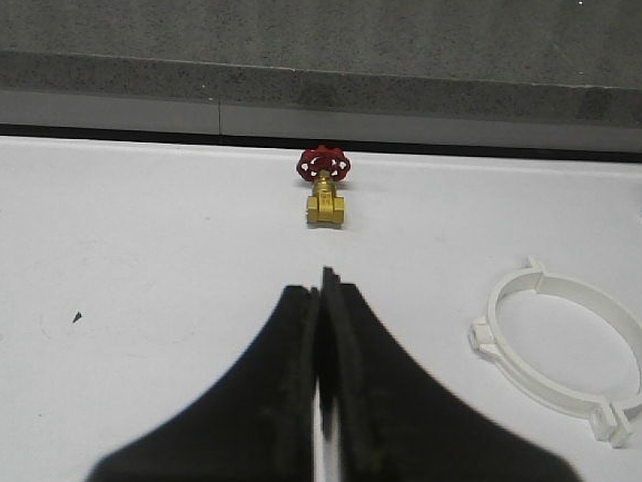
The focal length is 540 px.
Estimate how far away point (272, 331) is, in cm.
9.9
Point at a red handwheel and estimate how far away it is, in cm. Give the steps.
Location: (321, 158)
Edge pixels: (298, 163), (349, 163)
Size in pixels = 349 - 298 = 51 px
True size ~ 5.1 cm
Distance from the camera = focal length * true size / size in pixels = 540 * 5.1 / 51 = 54.0 cm
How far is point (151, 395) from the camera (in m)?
0.362
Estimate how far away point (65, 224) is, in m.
0.479
